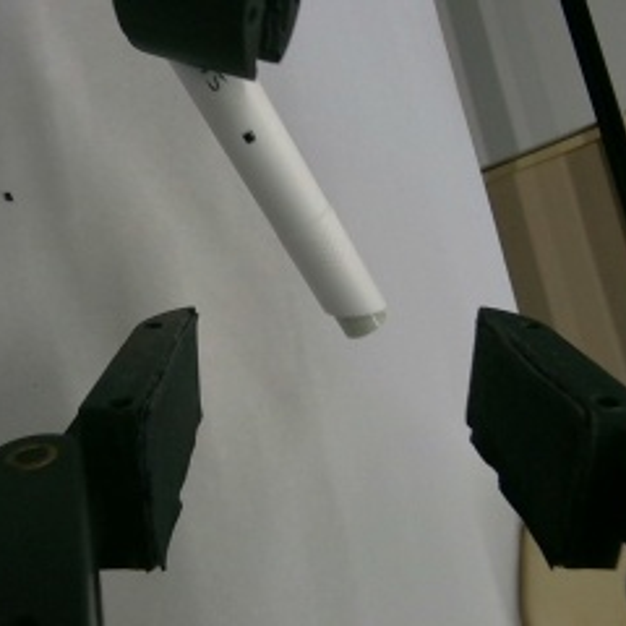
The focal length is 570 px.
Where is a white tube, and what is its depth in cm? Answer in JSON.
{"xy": [230, 97], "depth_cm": 10.4}
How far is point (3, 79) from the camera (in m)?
0.124
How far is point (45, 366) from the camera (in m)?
0.115
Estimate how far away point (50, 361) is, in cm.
11.6
